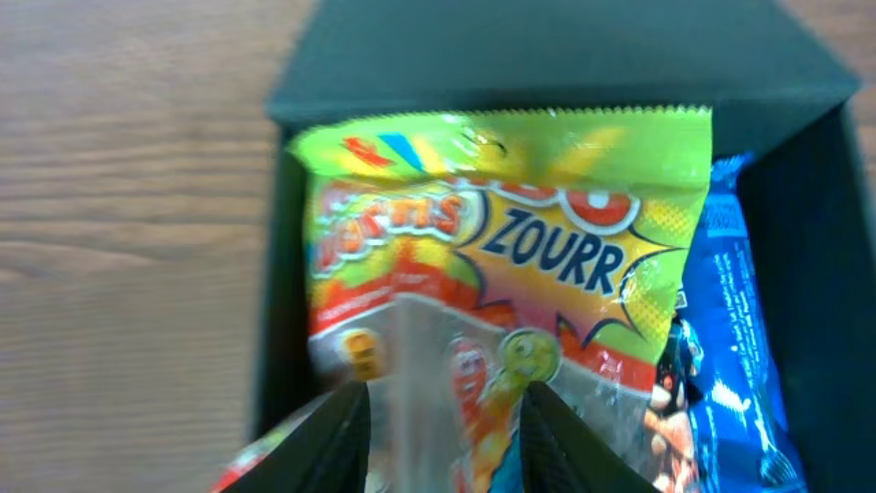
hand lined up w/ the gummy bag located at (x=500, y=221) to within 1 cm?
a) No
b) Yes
a)
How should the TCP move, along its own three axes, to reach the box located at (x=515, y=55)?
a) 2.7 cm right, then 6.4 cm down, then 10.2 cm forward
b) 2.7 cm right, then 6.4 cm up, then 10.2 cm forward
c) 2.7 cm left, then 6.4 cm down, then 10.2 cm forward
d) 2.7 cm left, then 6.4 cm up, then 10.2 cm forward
b)
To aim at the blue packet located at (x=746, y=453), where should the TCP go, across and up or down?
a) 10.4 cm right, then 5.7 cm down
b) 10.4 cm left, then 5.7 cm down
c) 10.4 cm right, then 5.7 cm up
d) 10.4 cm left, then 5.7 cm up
a)
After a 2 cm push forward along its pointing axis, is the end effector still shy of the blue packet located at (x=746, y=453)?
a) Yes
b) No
a)
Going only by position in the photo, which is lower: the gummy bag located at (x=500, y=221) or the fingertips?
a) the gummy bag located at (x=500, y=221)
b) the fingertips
b)
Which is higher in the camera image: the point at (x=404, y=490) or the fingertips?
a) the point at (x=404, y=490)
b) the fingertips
b)
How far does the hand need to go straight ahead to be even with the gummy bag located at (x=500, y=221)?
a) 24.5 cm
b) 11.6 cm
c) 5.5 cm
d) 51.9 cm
c)
